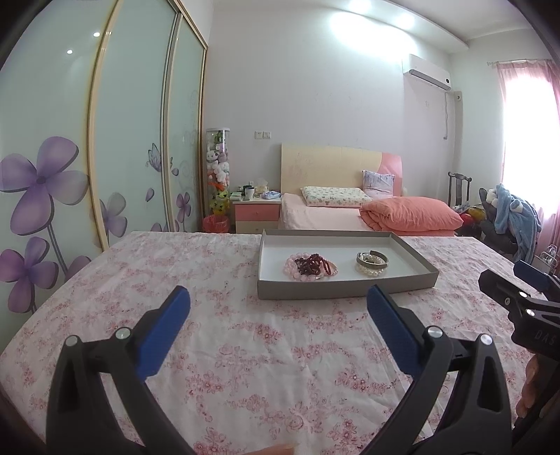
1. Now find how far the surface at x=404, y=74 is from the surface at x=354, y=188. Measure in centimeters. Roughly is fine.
183 centimeters.
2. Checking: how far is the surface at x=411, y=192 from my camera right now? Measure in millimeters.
2486 millimeters.
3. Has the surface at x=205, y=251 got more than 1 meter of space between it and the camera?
No.
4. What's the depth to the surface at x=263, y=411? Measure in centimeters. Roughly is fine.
14 centimeters.
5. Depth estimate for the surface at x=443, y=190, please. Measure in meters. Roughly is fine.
2.51 meters.
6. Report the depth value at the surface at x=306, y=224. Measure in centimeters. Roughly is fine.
153 centimeters.
